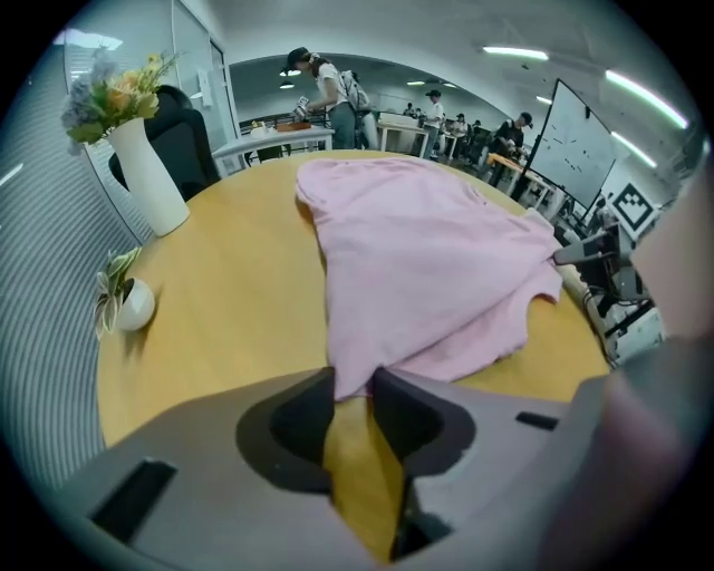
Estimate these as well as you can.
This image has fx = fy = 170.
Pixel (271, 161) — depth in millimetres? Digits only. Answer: 478
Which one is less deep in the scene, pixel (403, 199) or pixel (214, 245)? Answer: pixel (214, 245)
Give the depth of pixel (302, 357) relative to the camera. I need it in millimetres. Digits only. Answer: 116
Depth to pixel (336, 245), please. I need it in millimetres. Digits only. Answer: 172
